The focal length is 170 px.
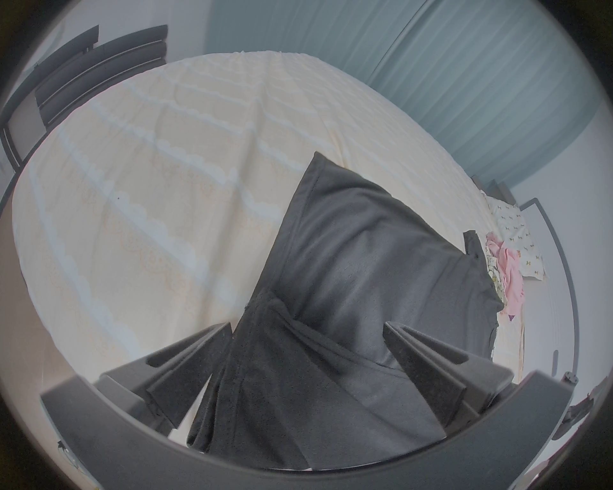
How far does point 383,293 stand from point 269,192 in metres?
0.148

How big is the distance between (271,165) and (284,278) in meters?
0.125

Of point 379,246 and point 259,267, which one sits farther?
point 379,246

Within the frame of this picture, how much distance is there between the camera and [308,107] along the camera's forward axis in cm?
25.9

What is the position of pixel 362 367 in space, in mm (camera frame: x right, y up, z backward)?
(46, -97, -110)

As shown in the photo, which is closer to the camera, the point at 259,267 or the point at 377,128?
the point at 259,267

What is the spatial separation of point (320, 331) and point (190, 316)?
0.301ft

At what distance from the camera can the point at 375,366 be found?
11.3 cm

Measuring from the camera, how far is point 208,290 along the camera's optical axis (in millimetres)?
104

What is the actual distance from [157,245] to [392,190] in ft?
1.008

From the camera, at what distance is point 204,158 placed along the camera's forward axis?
14.5cm

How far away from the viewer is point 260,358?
9.4 centimetres

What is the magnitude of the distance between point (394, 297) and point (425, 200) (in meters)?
0.256

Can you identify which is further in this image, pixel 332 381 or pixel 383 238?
pixel 383 238

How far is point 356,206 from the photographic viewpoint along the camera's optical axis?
0.579 ft

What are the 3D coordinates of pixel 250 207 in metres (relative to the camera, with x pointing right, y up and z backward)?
(-0.049, 0.034, -0.143)

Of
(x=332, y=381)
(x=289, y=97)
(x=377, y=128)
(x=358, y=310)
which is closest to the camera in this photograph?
(x=332, y=381)

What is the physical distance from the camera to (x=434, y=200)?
313 millimetres

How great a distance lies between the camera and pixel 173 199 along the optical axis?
0.117m

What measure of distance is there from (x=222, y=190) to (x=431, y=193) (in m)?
0.417

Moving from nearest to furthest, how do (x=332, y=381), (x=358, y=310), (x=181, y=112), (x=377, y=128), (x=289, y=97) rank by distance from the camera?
(x=332, y=381) < (x=358, y=310) < (x=181, y=112) < (x=289, y=97) < (x=377, y=128)

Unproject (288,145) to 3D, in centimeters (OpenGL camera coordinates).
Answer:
(-2.2, 13.0, -19.5)

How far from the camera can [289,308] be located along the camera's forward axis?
0.117 m
